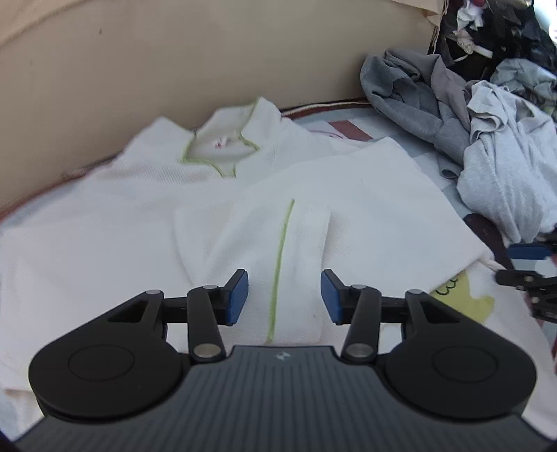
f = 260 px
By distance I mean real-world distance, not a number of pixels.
Point (107, 198) to point (282, 160), how far?
They're about 208mm apart.
Is the gap between the camera and point (269, 144) smaller than 200mm? Reply YES or NO.
NO
I'd like to know which is nearer the camera: point (107, 198) or point (216, 435).
Point (216, 435), it seems.
